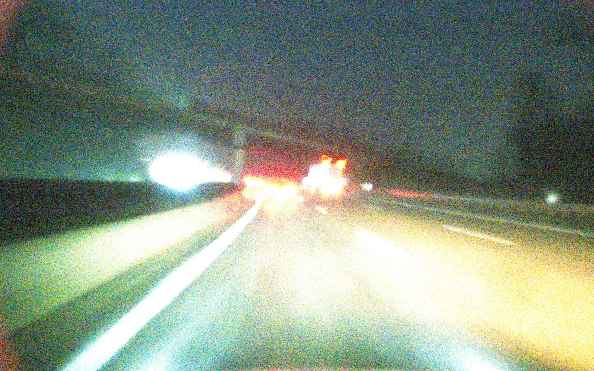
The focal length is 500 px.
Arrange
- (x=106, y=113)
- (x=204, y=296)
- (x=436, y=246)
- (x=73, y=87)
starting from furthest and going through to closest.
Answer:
(x=106, y=113)
(x=73, y=87)
(x=436, y=246)
(x=204, y=296)

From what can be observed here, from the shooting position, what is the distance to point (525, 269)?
367 inches

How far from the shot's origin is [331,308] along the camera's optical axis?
635 cm

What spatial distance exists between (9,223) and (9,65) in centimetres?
2832

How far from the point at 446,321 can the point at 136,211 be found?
757cm

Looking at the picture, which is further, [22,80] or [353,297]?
[22,80]

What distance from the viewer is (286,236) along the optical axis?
49.3ft

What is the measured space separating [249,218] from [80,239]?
1506cm

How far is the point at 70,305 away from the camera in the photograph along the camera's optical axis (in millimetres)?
6331

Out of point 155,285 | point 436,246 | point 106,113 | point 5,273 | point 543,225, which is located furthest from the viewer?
point 106,113

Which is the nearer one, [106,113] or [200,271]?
[200,271]

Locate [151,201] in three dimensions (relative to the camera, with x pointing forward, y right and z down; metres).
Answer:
(12.91, -3.88, 0.46)

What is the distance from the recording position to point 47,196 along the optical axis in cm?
864

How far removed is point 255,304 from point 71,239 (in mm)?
2652

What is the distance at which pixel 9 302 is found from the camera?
5.19 m

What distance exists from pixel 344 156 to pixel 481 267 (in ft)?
189

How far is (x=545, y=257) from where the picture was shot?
11085 mm

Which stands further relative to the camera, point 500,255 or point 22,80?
point 22,80

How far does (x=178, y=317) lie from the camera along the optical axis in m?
5.84

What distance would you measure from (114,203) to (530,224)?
16.6 meters

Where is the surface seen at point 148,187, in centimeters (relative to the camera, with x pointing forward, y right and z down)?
(1625, -501, 16)

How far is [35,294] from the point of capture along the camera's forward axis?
18.5 ft

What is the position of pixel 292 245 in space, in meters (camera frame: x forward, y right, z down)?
(12.91, -0.24, 1.54)
